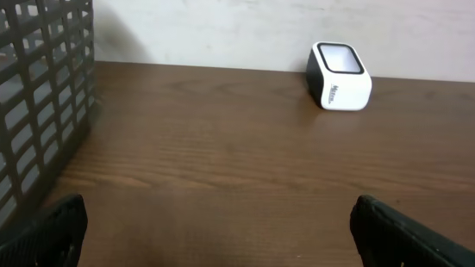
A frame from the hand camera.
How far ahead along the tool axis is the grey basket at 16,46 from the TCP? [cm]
~12.7 centimetres
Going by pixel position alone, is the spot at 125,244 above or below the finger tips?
below
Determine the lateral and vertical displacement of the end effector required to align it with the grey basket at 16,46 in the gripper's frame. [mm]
left: 143 millimetres, up: 27 millimetres
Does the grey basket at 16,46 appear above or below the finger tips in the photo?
above
